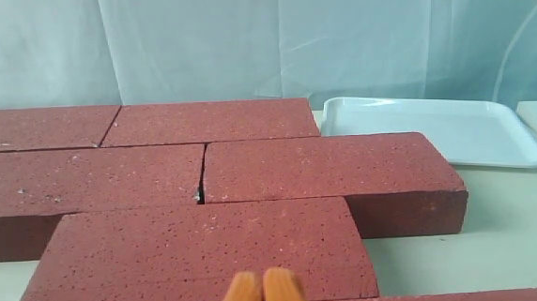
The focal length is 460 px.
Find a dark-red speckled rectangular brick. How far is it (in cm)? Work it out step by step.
Position in the image: (165, 258)
Edges: (37, 268), (363, 245)
Apparent size = sqrt((363 - 37)**2 + (268 - 245)**2) = 327 px
True size ~ 23.5 cm
Distance = focal length * true size / apparent size = 460 * 23.5 / 327 = 33.1 cm
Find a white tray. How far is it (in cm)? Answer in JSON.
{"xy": [473, 132], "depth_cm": 61.8}
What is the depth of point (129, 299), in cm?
30.3
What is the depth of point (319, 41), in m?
0.69
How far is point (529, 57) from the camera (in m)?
0.70
